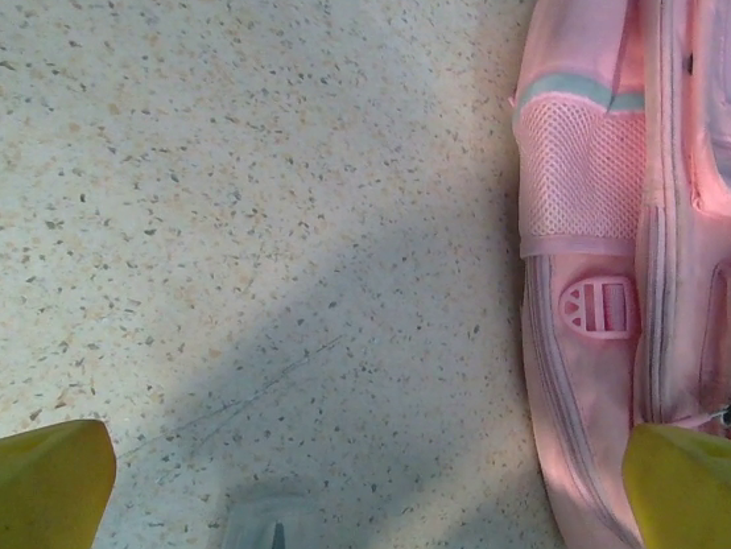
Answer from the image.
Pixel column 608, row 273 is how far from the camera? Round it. It's 28 cm away.
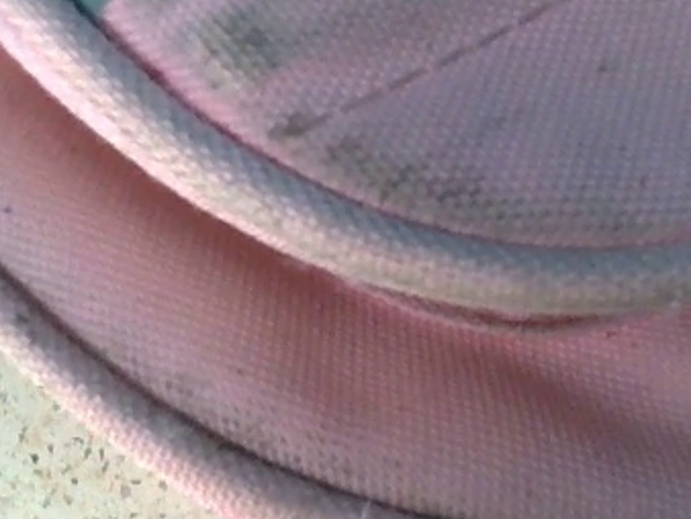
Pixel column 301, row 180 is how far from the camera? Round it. It's 6 cm away.
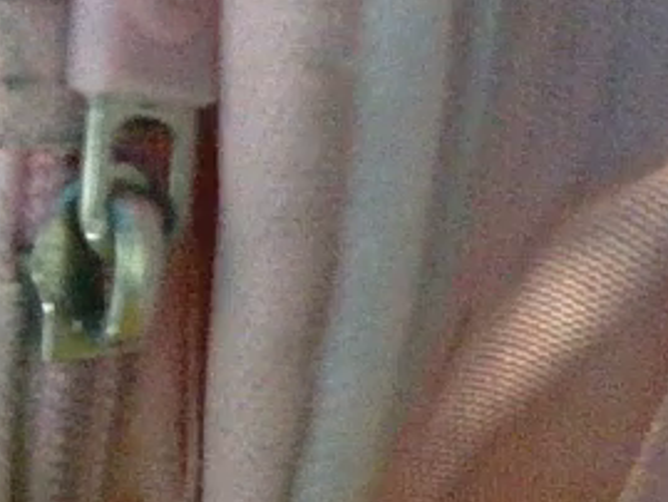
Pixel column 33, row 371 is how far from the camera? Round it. It's 7 cm away.
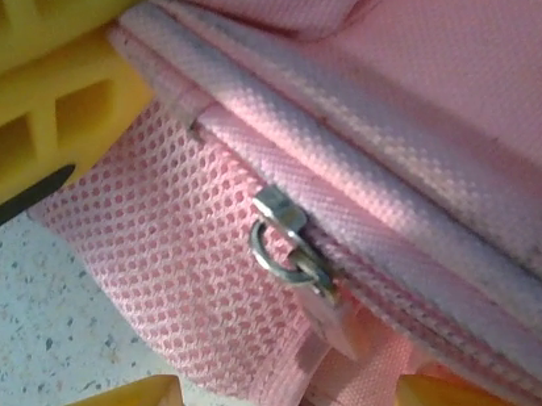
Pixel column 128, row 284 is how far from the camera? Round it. It's 11 cm away.
